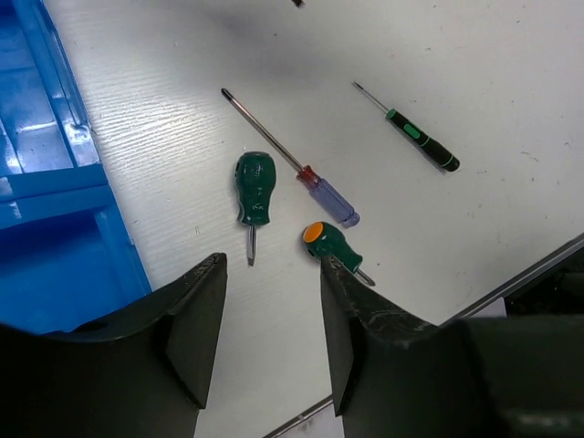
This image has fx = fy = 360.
From the camera's angle, does the thin black-green screwdriver located at 436,152 head right if it's pushed at the blue-handled screwdriver located at 323,192? Answer in JSON.

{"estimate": "no"}

To stop the green-handled screwdriver located at 323,239 from being pushed sideways into the thin black-green screwdriver located at 436,152, which side of the green-handled screwdriver located at 323,239 should a stopper go on, right or left, as the camera sees it? Answer in JSON.

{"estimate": "right"}

